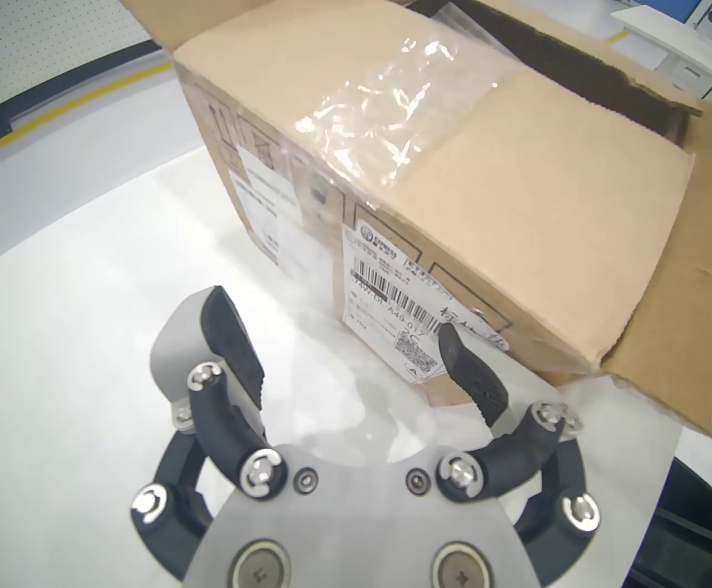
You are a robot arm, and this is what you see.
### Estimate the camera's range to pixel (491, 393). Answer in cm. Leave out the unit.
8.9

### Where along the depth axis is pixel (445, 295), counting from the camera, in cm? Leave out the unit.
10.8

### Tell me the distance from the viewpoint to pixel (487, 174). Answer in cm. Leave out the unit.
10.4

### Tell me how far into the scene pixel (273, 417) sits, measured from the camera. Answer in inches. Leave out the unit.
8.0

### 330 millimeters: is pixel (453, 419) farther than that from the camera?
nope

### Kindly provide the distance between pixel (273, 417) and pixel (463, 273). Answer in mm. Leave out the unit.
185

